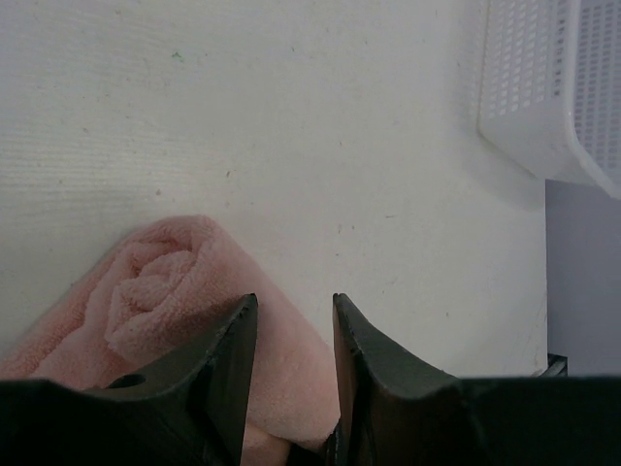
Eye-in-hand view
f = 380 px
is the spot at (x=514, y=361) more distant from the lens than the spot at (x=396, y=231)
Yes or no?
yes
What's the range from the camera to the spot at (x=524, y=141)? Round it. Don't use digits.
forty-one centimetres
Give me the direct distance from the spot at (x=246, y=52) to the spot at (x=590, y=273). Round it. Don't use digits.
sixty-four centimetres
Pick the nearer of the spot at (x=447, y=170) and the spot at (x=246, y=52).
the spot at (x=246, y=52)
